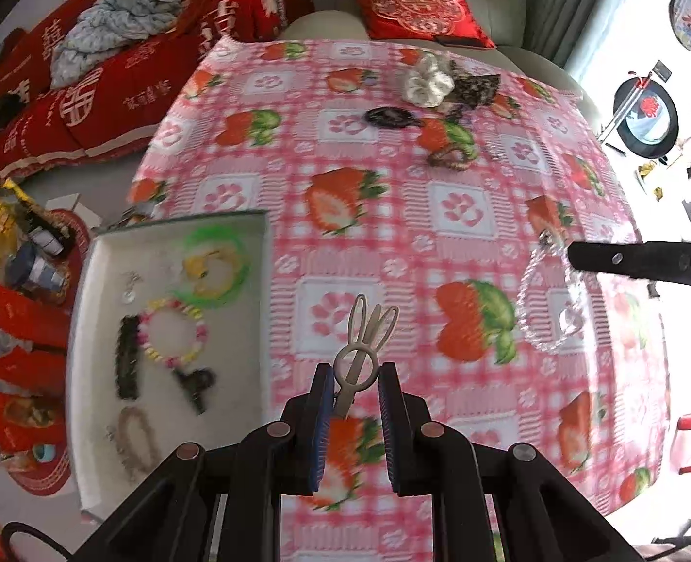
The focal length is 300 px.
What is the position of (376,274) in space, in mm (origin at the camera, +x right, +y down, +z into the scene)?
(27, -6, 265)

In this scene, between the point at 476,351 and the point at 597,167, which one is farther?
the point at 597,167

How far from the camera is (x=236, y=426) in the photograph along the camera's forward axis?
20.7 cm

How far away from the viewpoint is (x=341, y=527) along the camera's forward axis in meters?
0.184

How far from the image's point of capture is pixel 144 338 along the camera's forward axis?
8.88 inches

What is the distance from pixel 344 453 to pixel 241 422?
0.085 m

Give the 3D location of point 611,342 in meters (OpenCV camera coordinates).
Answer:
(0.314, 0.068, 0.245)

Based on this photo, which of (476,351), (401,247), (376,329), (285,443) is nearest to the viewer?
(285,443)

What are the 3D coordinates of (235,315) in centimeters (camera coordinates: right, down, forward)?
(-9.3, 2.9, 24.1)

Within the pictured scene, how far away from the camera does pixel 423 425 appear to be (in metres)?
0.075

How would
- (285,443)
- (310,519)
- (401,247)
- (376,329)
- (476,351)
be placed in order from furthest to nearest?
(401,247), (476,351), (310,519), (376,329), (285,443)

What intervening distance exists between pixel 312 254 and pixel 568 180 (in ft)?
1.258

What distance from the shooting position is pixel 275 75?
39.4 cm

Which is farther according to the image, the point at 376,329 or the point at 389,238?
the point at 389,238

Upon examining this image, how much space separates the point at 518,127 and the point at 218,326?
0.488 metres

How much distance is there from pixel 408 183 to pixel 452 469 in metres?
0.293

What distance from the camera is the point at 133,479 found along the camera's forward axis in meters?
0.176

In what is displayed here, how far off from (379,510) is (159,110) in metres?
1.249

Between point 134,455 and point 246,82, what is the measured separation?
51.2cm

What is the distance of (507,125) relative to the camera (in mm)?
369

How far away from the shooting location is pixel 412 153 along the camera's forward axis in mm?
326

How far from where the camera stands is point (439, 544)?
4.1 centimetres

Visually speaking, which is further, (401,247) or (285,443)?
(401,247)
